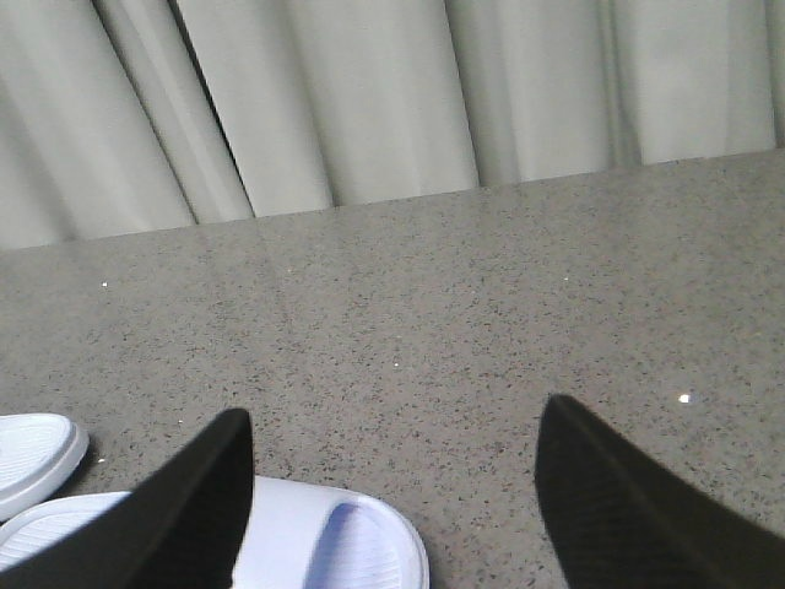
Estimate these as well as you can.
How far must the arm move sideways so the gripper is aligned with the slipper located at (42, 444)? Reply in plain English.
22.3 centimeters to the left to line up with the slipper located at (42, 444).
